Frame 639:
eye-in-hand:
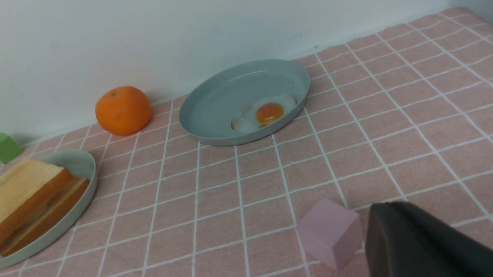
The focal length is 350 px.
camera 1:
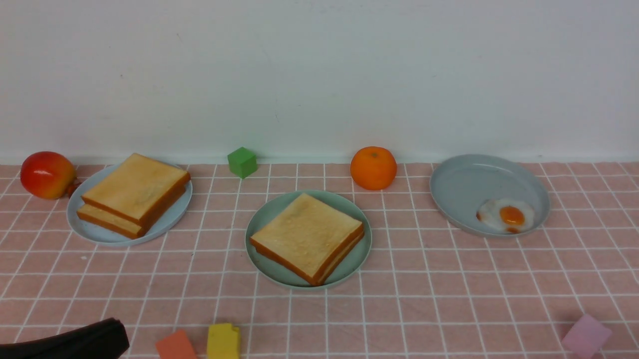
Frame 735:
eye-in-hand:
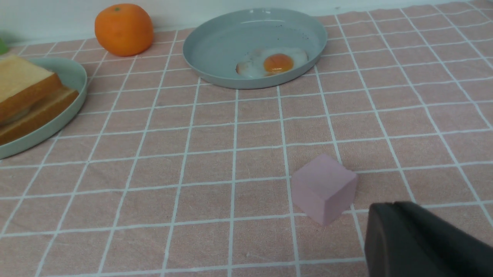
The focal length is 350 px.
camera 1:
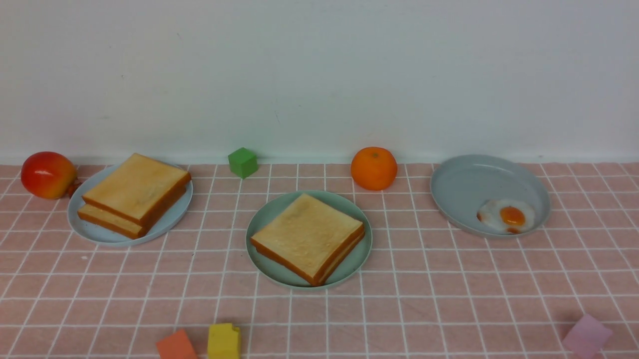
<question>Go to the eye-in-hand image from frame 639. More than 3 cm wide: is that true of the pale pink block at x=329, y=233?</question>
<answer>yes</answer>
